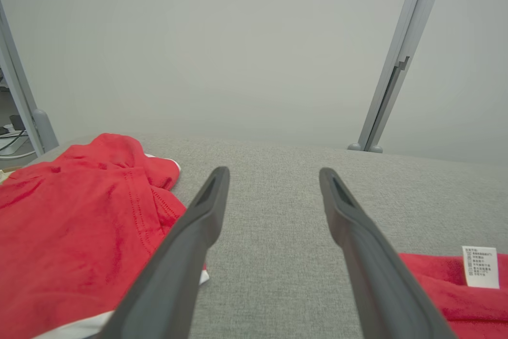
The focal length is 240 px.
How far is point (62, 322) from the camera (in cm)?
13.2
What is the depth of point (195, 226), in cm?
7.4
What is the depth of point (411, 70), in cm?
62.0
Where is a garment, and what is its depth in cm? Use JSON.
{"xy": [75, 220], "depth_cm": 18.3}
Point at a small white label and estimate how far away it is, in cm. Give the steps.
Pixel: (480, 256)
Edges: (479, 247), (482, 287)
Size in the image = sqrt((482 - 479)^2 + (287 - 247)^2) = 40 px
True size ≈ 3.1 cm
Depth = focal length * true size / size in the image = 240 * 3.1 / 40 = 18.6 cm
